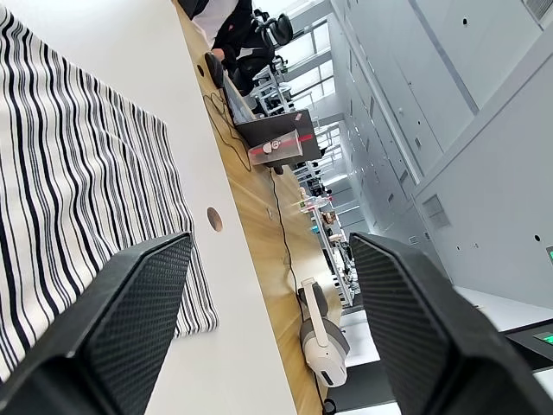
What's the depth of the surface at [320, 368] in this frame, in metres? 0.618
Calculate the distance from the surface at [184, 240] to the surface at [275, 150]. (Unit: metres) 0.819
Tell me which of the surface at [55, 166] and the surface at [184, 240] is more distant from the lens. surface at [55, 166]
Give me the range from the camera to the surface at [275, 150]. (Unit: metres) 0.875
